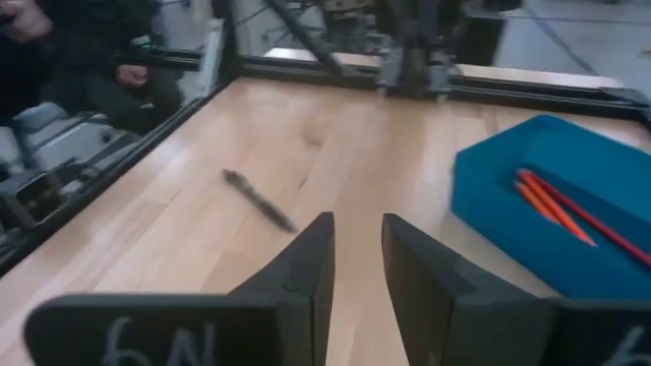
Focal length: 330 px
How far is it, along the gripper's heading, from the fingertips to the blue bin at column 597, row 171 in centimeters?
That'd be 26.8cm.
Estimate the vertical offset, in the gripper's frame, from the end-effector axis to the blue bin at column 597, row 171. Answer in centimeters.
Move 6.8cm down.
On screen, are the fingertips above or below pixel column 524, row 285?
In the picture, the fingertips are above pixel column 524, row 285.
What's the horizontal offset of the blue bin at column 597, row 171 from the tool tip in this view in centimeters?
Roughly 31.0cm right for the blue bin at column 597, row 171.
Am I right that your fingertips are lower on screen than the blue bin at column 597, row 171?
Yes.
